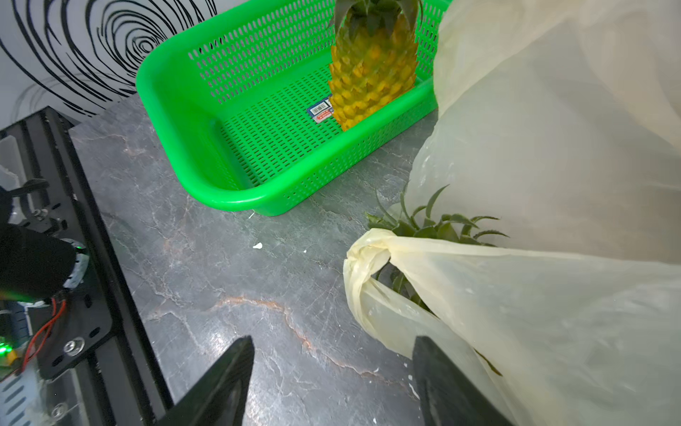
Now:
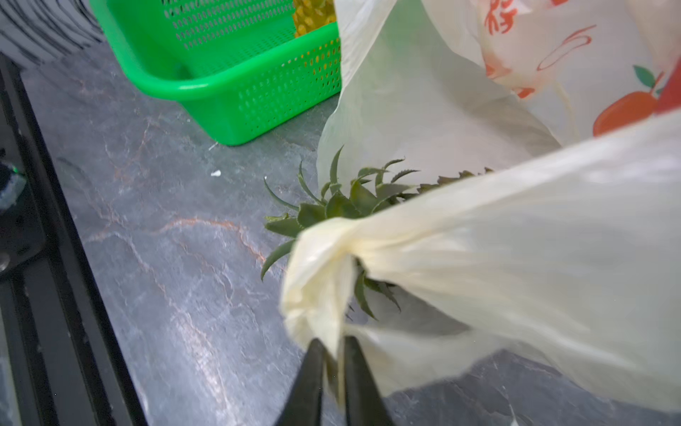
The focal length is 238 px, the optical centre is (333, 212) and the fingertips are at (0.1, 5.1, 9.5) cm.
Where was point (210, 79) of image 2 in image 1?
[263, 190]
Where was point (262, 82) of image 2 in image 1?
[309, 178]
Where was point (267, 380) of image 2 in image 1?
out of view
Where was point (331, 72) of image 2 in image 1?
[375, 140]
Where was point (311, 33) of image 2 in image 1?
[360, 125]
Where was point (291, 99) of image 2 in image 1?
[329, 173]
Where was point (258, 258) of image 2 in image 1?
[304, 343]
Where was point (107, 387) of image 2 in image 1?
out of view
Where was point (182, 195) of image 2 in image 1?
[228, 270]
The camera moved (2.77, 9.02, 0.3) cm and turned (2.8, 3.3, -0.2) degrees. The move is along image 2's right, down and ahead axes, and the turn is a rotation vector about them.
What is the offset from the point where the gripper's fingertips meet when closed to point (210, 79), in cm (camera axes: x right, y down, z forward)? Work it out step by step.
In image 1: (263, 190)
Lens distortion: small
With the camera's turn undone = (263, 190) rotated by (-2.8, -3.3, 0.2) degrees = (248, 201)
Disparity in y = 201 - 79 = 122 px
Pixels from centre = 201 - 212 = -11 px
Depth = (focal length * move down - pixels from centre * move ahead) / disparity = (238 * 9.02 - (-11) * 0.3) / 122 = (2146.76 - (-3.3)) / 122 = 2150.06 / 122 = 17.6 cm
Right of the camera: about -9.1 cm
Down from the camera: about -9.2 cm
From the fingertips = (right, down, depth) - fingertips = (-9.1, -9.2, 17.6) - (0.1, 5.1, 9.5) = (-9.2, -14.3, 8.1) cm
Would the fingertips close on that exact spot? no
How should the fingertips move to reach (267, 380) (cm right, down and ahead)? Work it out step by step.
In image 1: out of view, so can't triangulate
Depth: about 17.7 cm
Right of the camera: about -4.9 cm
Down from the camera: about 11.7 cm
From the fingertips = (right, down, depth) - fingertips = (-4.9, 11.7, 17.7) - (0.1, 5.1, 9.5) = (-5.0, 6.6, 8.2) cm
Would the fingertips close on that exact spot? no
